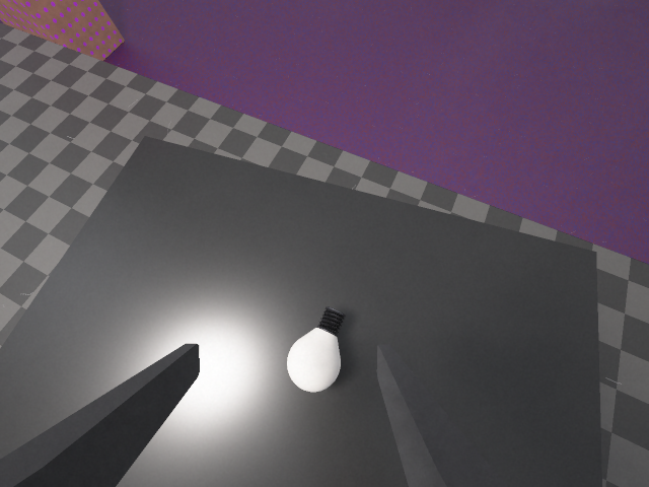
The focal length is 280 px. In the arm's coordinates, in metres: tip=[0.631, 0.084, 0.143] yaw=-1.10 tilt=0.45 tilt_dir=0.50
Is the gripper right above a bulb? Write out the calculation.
Bulb: pixel (316, 354)
Going straight down, the gripper lands at: (306, 357)
Error right in the picture ≈ 0.007 m
Error up in the picture ≈ 0.002 m
Picture right, in the arm's axes = (cos(yaw), sin(yaw)) = (cos(-1.10), sin(-1.10)) = (0.454, -0.891)
Picture up, in the arm's axes = (-sin(yaw), cos(yaw)) = (0.891, 0.454)
Move = error right × picture right + error up × picture up = 0.007 × (0.454, -0.891) + 0.002 × (0.891, 0.454) = (0.005, -0.005) m
Target = tip + move = (0.631, 0.084) + (0.005, -0.005) = (0.636, 0.079) m
Distance to move = √(0.005² + (-0.005)²) = 0.007 m
Lined up (within 0.02 m)? 0.007 < 0.02, so yes
